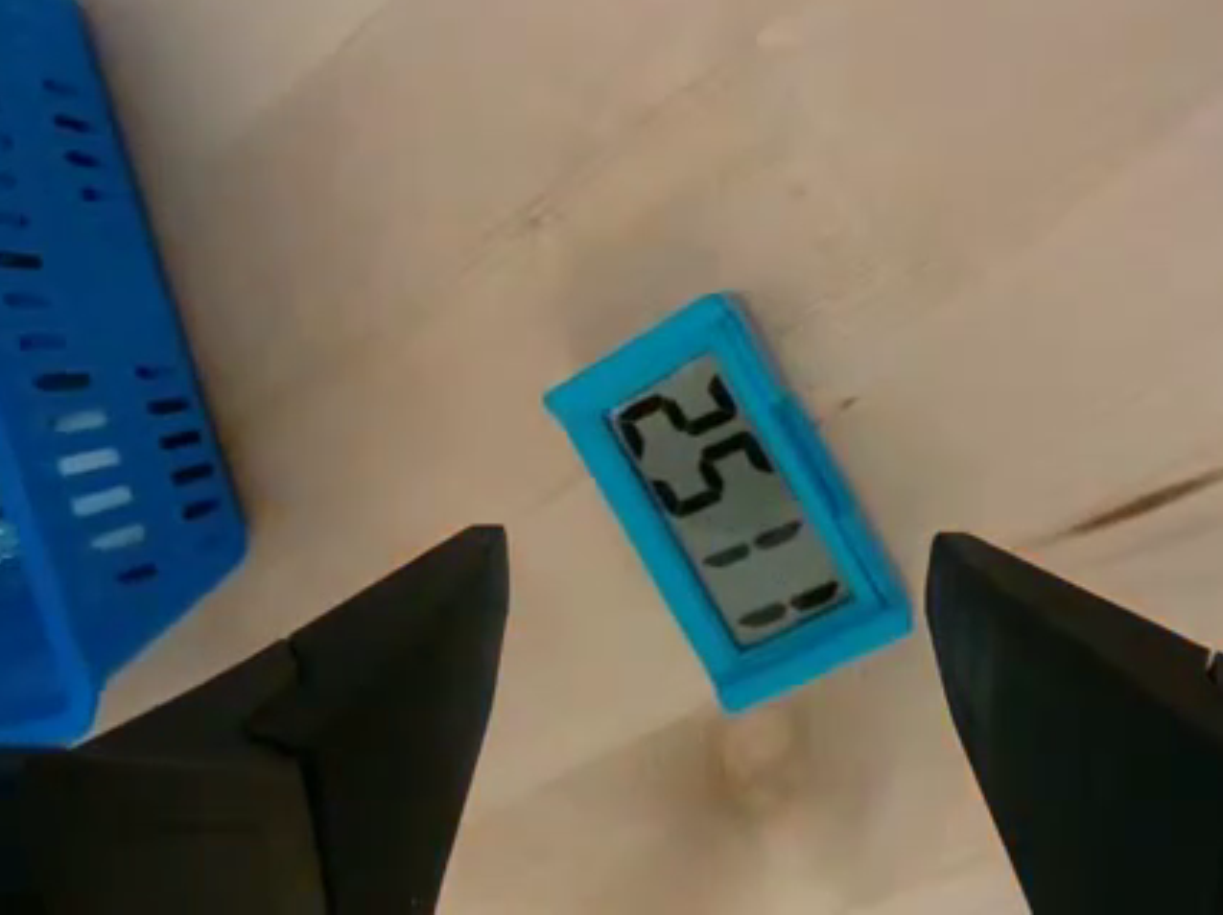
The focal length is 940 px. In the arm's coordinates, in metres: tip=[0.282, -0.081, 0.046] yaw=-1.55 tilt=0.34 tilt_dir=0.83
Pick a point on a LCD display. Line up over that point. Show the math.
LCD display: pixel (726, 519)
Where the gripper would land: (757, 492)
Gap right in the picture: about -0.005 m
Gap up in the picture: about -0.005 m
Picture right, in the arm's axes = (cos(yaw), sin(yaw)) = (cos(-1.55), sin(-1.55)) = (0.021, -1.000)
Picture up, in the arm's axes = (-sin(yaw), cos(yaw)) = (1.000, 0.021)
Move = gap right * picture right + gap up * picture up = -0.005 * (0.021, -1.000) + (-0.005) * (1.000, 0.021) = (-0.005, 0.005) m
Goal = tip + move = (0.282, -0.081) + (-0.005, 0.005) = (0.277, -0.076) m
Distance to move = sqrt((-0.005)^2 + 0.005^2) = 0.007 m
Lined up before moving (within 0.02 m)? 0.007 < 0.02, so yes
